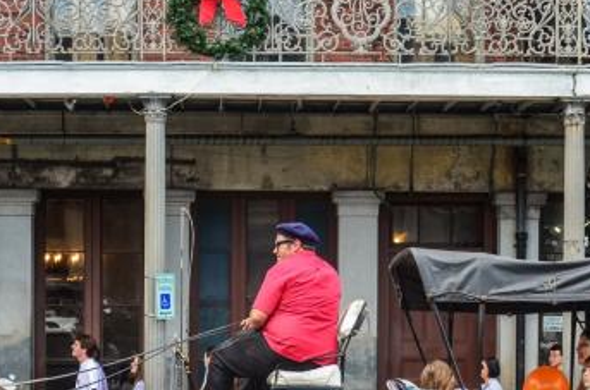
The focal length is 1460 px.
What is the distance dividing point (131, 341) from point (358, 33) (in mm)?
4887

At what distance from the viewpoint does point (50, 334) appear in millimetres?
18065

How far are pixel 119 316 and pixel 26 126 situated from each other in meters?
2.63

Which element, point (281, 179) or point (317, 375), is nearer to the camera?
point (317, 375)

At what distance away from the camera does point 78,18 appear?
16055 mm

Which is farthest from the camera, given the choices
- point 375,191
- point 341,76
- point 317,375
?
point 375,191

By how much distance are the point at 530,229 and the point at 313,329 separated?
9.63 m

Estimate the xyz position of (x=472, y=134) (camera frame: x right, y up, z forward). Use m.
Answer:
(2.16, 0.73, 18.03)

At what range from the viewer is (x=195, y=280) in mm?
18186

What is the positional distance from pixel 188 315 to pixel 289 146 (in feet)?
7.96

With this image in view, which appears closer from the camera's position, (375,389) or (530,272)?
(530,272)

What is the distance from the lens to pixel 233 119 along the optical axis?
59.0 ft

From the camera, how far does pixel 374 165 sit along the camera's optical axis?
59.3 feet

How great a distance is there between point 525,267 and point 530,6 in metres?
8.01

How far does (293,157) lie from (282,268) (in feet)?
30.0

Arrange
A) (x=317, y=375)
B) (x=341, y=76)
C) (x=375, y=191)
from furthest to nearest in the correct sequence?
(x=375, y=191), (x=341, y=76), (x=317, y=375)

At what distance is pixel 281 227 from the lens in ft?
30.9

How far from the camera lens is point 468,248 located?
60.5 ft

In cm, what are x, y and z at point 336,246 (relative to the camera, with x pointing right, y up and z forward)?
(51, -64, 1817)

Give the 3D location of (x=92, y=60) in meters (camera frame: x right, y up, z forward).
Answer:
(-2.29, 1.51, 16.52)

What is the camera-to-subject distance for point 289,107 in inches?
702

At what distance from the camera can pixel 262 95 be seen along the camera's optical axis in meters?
15.3

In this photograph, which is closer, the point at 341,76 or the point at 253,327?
the point at 253,327
